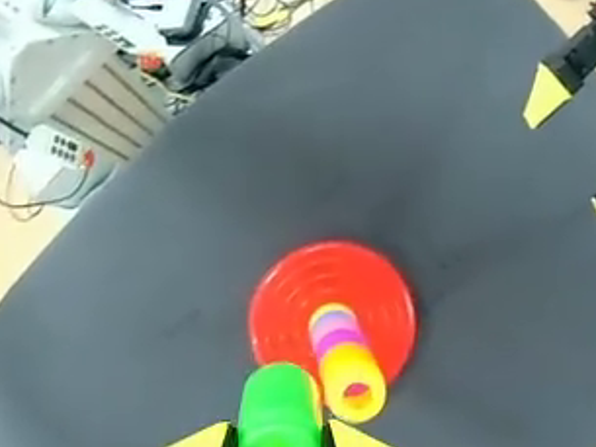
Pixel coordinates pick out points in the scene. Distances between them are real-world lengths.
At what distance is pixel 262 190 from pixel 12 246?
135.8 centimetres

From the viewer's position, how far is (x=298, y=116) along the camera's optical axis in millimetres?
448

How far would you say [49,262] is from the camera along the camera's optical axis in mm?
460

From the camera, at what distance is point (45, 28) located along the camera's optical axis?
1.374 ft

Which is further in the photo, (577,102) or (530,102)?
(577,102)

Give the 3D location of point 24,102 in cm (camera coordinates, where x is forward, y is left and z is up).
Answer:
(46.8, 37.5, 18.3)

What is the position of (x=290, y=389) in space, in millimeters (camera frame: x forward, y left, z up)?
(118, 2, -50)

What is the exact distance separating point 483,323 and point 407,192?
165 mm

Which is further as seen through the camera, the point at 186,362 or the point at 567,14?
the point at 567,14

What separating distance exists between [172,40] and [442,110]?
2.440ft

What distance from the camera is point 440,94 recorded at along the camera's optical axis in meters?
0.44

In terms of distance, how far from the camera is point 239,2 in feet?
3.72

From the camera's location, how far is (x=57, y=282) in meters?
0.46

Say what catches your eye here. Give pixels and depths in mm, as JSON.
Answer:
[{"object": "green cylinder", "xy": [278, 434], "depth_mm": 99}]

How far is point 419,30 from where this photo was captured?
1.462 ft

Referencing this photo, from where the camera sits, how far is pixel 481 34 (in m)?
0.44

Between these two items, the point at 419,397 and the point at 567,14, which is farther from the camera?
the point at 567,14

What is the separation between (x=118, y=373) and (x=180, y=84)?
2.766 ft
